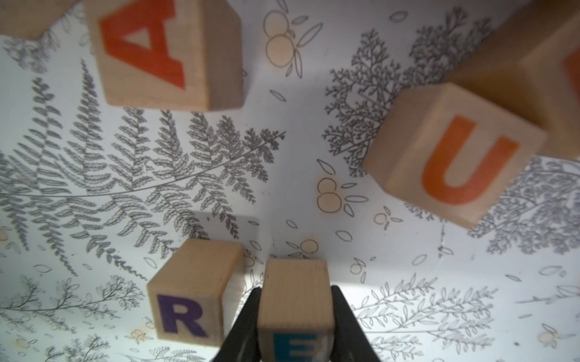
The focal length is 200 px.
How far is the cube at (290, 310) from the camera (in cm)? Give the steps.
True size ≈ 2.8 cm
Opposite edges: (258, 310), (333, 310)
Apparent size = 333 - 258 = 75 px
Distance = focal length × true size / apparent size = 200 × 2.8 / 75 = 7.5 cm
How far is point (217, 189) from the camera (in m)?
0.094
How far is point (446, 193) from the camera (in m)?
0.056
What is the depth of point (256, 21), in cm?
7.1
